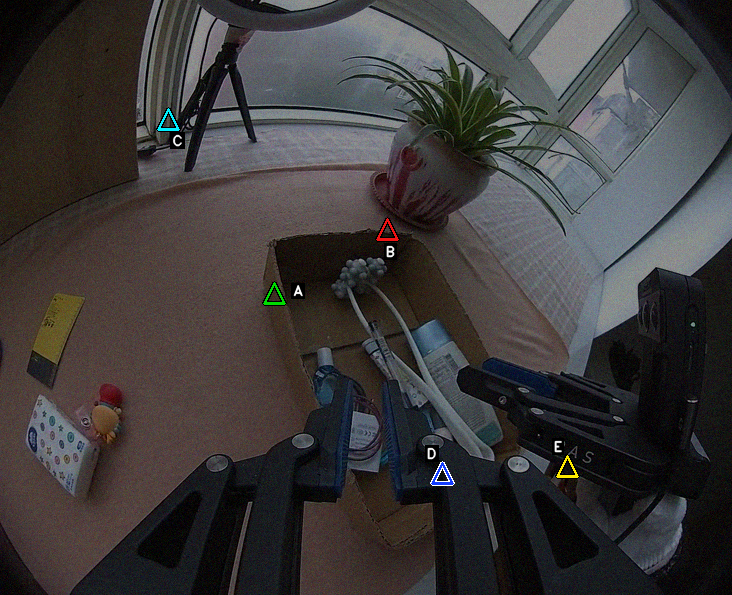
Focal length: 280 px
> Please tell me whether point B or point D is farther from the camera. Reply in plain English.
Between point B and point D, the one lying at greater depth is point B.
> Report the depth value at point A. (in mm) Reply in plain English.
Point A is at a depth of 220 mm.
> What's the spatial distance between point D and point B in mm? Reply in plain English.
The actual distance between point D and point B is close to 370 mm.
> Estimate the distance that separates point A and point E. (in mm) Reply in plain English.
The actual distance between point A and point E is close to 228 mm.
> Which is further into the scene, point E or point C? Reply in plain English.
Of point E and point C, the one farther from the camera is point C.
